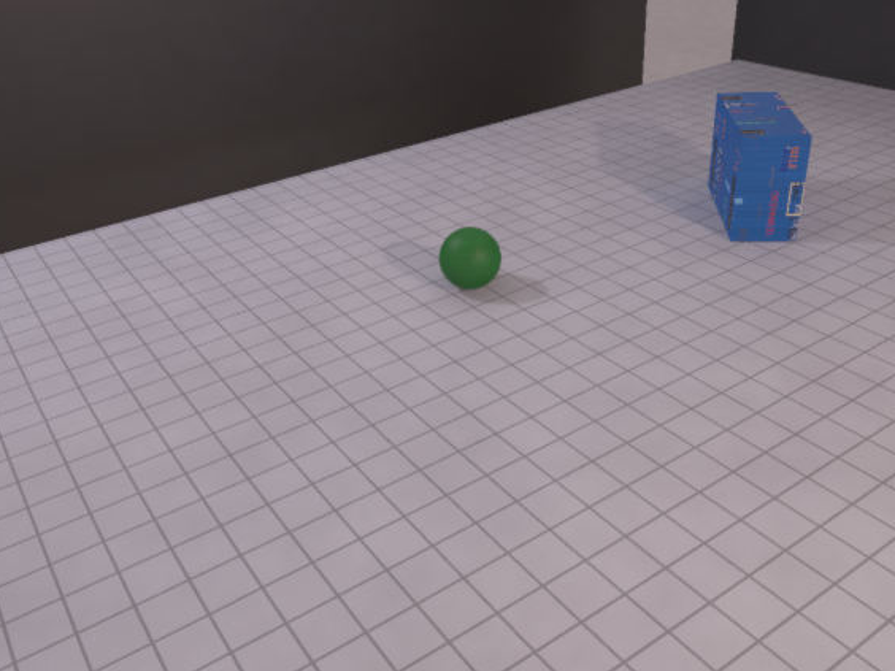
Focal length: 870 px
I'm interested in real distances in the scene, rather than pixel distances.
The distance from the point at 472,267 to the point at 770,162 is 24.6 centimeters.
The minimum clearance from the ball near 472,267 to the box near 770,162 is 19.3 centimeters.
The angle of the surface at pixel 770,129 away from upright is 89 degrees.
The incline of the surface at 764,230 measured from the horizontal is 90 degrees.
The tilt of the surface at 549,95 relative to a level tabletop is 90 degrees.
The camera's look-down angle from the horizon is 31 degrees.
